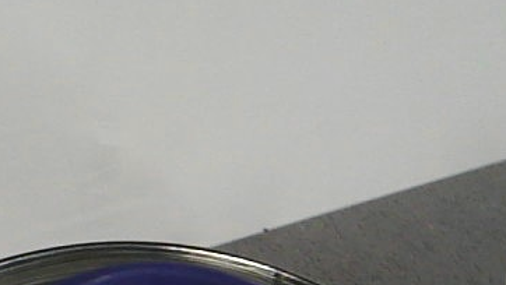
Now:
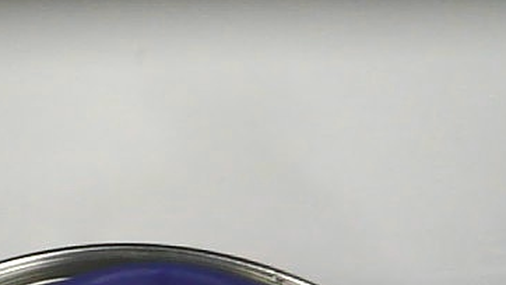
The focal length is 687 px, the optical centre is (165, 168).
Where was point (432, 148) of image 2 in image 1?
out of view
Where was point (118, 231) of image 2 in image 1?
out of view
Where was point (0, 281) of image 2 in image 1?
moved
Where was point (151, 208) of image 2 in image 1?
out of view
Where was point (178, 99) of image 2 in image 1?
out of view
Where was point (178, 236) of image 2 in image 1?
out of view
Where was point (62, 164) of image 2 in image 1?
out of view
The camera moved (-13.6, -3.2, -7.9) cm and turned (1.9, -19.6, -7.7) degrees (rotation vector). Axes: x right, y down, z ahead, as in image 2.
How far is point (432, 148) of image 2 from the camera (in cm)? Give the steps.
In image 1: out of view, so can't triangulate
Depth by eye ~ 43.7 cm
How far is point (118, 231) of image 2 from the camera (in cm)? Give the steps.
In image 1: out of view, so can't triangulate
Depth by eye ~ 43.4 cm
